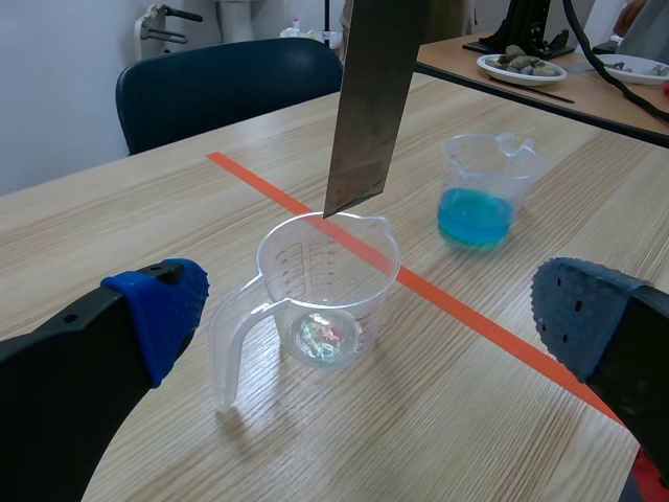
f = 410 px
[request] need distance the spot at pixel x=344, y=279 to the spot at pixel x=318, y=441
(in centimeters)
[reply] 12.7 cm
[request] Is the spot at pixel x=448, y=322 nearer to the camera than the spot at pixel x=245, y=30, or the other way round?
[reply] The spot at pixel x=448, y=322
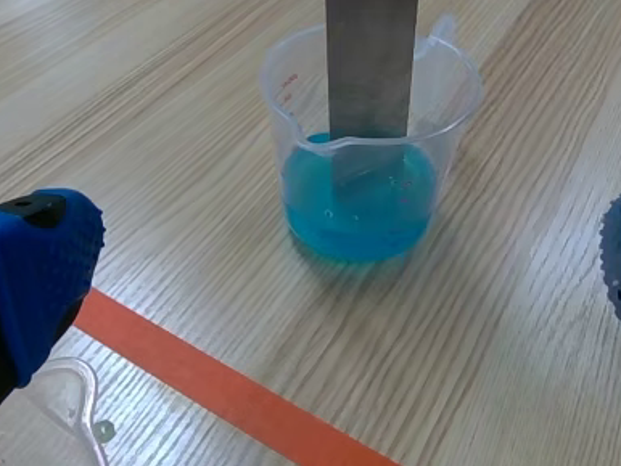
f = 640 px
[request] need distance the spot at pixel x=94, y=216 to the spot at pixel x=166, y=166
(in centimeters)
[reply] 25.4 cm
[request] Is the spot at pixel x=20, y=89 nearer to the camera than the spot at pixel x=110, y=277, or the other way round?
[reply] The spot at pixel x=110, y=277
